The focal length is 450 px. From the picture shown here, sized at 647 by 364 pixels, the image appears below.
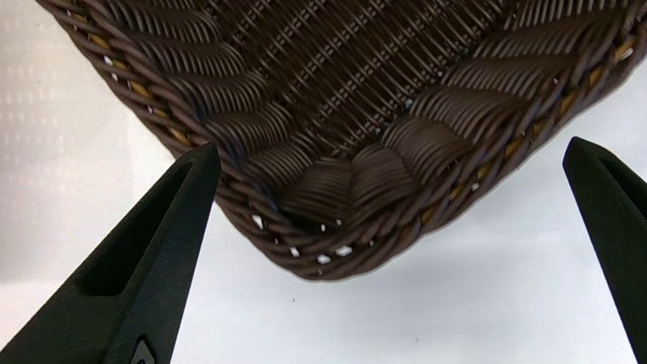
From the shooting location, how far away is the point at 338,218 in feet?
0.508

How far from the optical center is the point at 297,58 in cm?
23.5

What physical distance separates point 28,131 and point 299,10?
16.7cm

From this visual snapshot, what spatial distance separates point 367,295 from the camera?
9.94 inches

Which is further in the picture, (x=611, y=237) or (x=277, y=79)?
(x=277, y=79)

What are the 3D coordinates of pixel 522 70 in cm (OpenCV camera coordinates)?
(7.6, -4.3, 16.6)

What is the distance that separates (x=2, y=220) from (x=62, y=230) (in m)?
0.035

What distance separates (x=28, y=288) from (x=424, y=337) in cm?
22.8

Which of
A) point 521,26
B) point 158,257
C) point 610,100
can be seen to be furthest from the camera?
point 610,100

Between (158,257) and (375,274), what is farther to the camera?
(375,274)

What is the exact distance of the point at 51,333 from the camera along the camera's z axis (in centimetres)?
7.3

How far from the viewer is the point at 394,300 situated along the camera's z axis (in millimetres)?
251

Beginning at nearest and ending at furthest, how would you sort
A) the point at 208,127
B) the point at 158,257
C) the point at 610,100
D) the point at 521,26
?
the point at 158,257, the point at 208,127, the point at 521,26, the point at 610,100

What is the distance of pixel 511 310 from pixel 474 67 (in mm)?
135

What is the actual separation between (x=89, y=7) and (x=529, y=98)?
0.150m

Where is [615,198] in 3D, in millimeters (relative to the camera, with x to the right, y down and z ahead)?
(65, 4, 96)

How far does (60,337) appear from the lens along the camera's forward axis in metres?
0.072

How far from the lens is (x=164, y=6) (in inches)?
8.01

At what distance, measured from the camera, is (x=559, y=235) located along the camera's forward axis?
9.46 inches

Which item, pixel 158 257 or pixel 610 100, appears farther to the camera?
pixel 610 100

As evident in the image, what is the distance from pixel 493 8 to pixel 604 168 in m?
0.147

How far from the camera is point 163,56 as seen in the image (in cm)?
15.8

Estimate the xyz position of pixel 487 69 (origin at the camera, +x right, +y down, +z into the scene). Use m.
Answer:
(0.073, -0.050, 0.194)
